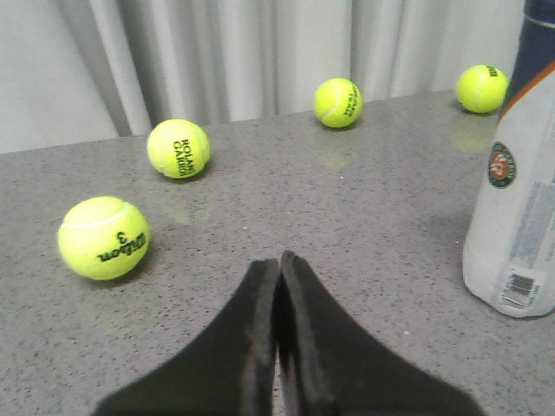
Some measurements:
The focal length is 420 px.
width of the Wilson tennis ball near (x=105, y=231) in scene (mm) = 65
